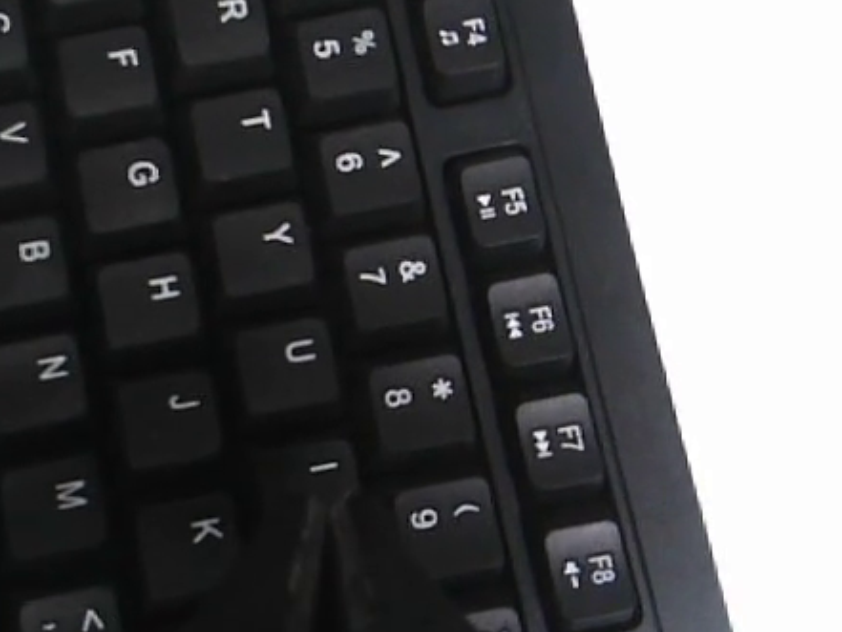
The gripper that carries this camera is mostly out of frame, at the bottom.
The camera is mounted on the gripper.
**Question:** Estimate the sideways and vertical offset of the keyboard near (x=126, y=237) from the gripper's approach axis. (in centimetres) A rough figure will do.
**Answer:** Move 3 cm left and 4 cm up.

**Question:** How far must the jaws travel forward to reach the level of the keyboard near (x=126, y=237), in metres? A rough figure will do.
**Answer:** Roughly 0.04 m.

